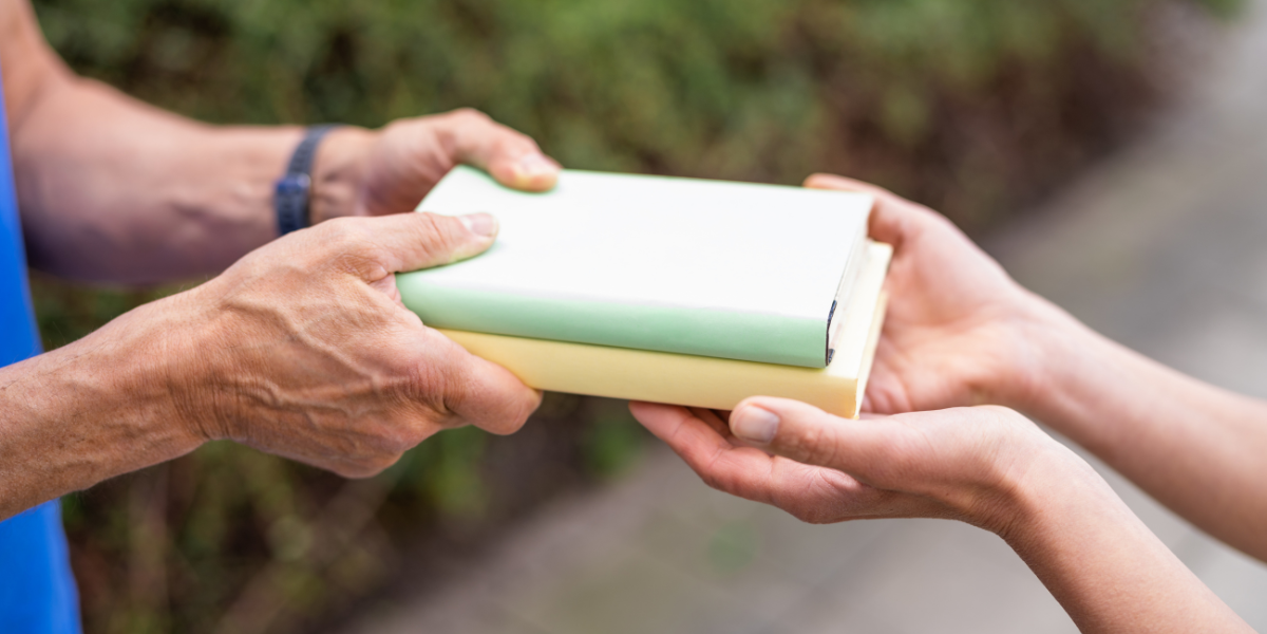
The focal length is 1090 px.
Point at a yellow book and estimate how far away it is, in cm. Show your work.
Pixel: (703, 372)
Opposite edges: (445, 334), (874, 349)
Size in the image = sqrt((874 - 445)**2 + (349 - 334)**2) = 429 px
Physical size ~ 18.6 cm
Distance = focal length * physical size / size in the image = 1090 * 18.6 / 429 = 47.3 cm
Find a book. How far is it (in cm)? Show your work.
Pixel: (651, 265)
Opposite edges: (397, 277), (861, 268)
Size in the image = sqrt((861 - 397)**2 + (277 - 268)**2) = 464 px
Physical size ~ 20.2 cm
Distance = focal length * physical size / size in the image = 1090 * 20.2 / 464 = 47.5 cm
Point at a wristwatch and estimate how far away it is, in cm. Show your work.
Pixel: (298, 183)
Opposite edges: (281, 235), (316, 126)
Size in the image = sqrt((316 - 281)**2 + (235 - 126)**2) = 114 px
Physical size ~ 6.2 cm
Distance = focal length * physical size / size in the image = 1090 * 6.2 / 114 = 59.3 cm
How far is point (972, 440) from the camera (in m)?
0.426
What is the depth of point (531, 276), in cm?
47.2
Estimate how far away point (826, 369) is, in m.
0.446
